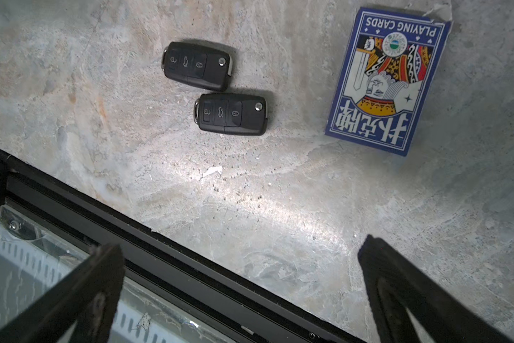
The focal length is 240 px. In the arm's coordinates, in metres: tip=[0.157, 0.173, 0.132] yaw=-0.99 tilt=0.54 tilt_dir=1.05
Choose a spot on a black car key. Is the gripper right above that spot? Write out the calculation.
Black car key: pixel (196, 65)
Going straight down, the gripper lands at: (280, 209)
Error right in the picture ≈ -0.075 m
Error up in the picture ≈ 0.123 m
Picture right, in the arm's axes = (cos(yaw), sin(yaw)) = (cos(-0.99), sin(-0.99)) = (0.549, -0.836)
Picture up, in the arm's axes = (-sin(yaw), cos(yaw)) = (0.836, 0.549)
Move = error right · picture right + error up · picture up = -0.075 · (0.549, -0.836) + 0.123 · (0.836, 0.549) = (0.062, 0.130) m
Target = tip + move = (0.157, 0.173) + (0.062, 0.130) = (0.219, 0.303) m
Length of the move = √(0.062² + 0.130²) = 0.144 m
Lined up (within 0.02 m)? 0.144 ≥ 0.02, so no
